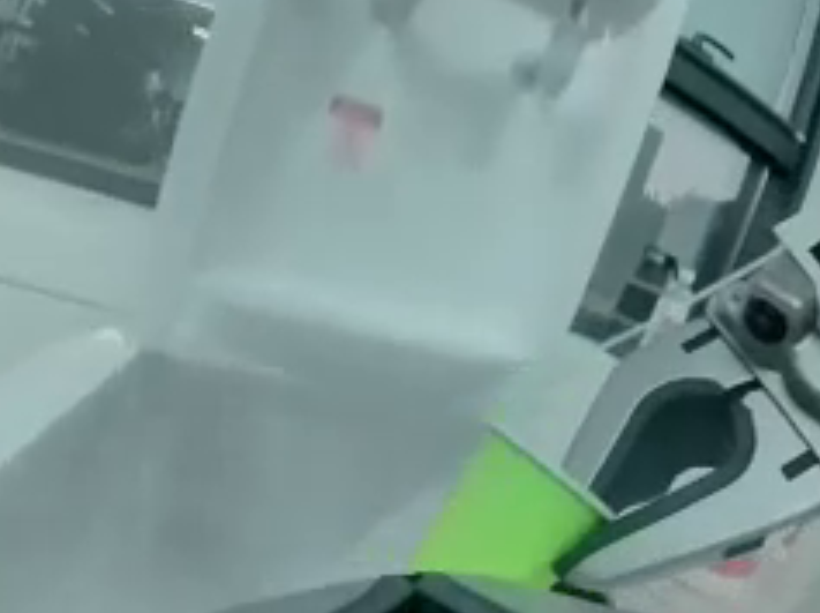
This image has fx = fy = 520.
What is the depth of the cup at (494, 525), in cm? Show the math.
Actual span: about 5.0 cm
Opposite edges: (448, 495), (555, 564)
Span in pixels = sqrt((555 - 448)^2 + (564 - 495)^2) = 127 px
Distance from the camera = focal length * actual span / span in pixels = 520 * 5.0 / 127 = 20.5 cm
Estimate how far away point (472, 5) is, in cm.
30.0
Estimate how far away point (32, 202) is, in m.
0.743
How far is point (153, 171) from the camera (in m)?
0.891
